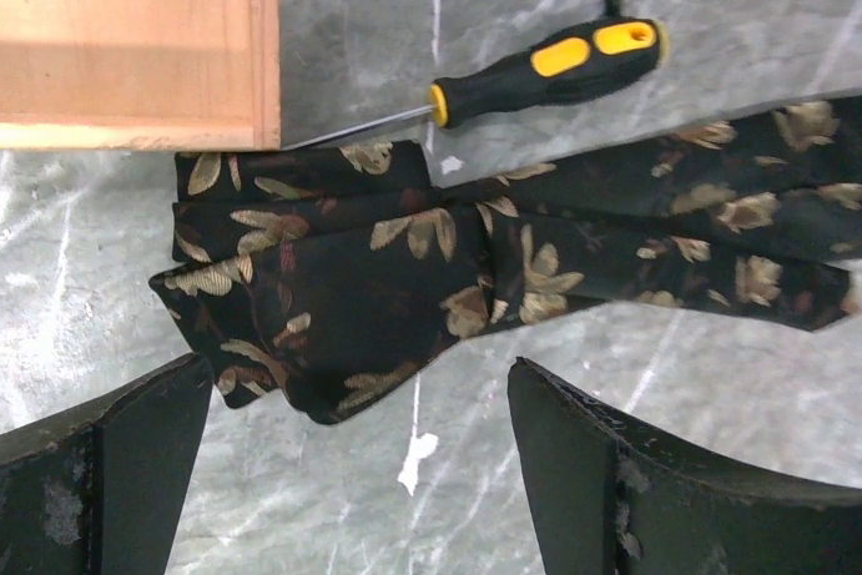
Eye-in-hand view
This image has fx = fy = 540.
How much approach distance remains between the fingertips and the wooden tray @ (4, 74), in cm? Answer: 7.1 centimeters
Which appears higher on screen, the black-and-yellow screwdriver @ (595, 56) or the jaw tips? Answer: The black-and-yellow screwdriver @ (595, 56)
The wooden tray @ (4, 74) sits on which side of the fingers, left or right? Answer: Left
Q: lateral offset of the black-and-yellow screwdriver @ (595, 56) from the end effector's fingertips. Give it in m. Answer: 0.077 meters right
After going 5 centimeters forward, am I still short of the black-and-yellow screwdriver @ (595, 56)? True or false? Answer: True
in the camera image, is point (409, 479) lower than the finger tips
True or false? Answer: True
